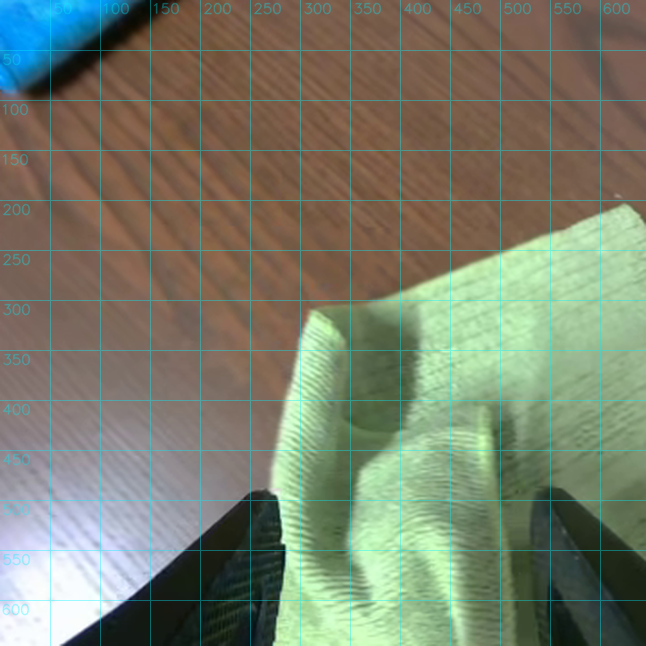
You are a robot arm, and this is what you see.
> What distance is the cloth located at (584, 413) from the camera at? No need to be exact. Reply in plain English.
Somewhere near 241mm.
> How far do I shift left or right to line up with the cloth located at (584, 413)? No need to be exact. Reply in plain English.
Maybe 76mm right.
